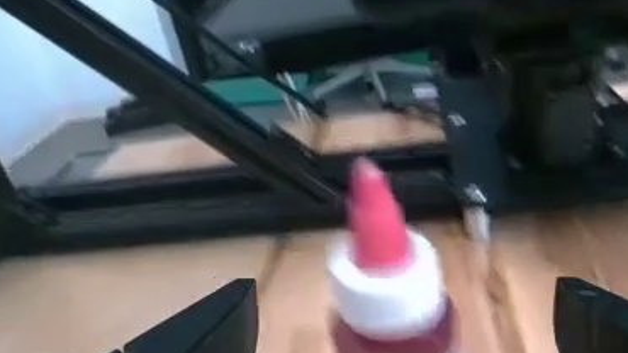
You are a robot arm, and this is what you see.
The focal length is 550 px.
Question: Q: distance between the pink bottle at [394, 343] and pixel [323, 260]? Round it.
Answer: I'd say 18 cm.

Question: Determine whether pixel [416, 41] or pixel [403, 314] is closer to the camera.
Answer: Should be pixel [403, 314].

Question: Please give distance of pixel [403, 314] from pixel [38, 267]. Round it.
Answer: That's roughly 30 cm.

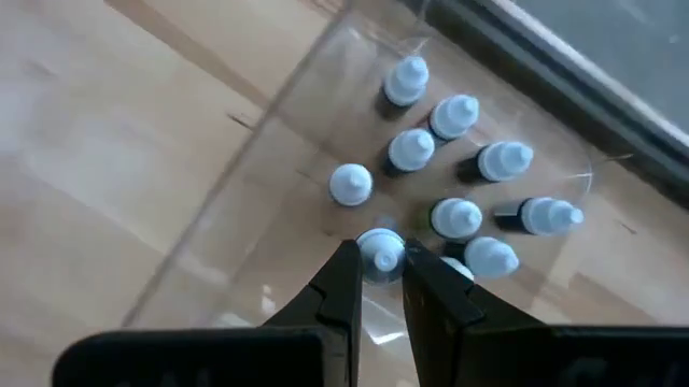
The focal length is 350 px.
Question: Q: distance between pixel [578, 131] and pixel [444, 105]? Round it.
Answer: I'd say 10 cm.

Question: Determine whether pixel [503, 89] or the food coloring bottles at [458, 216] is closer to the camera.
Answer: Should be the food coloring bottles at [458, 216].

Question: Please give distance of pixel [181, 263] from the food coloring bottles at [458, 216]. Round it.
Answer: That's roughly 14 cm.

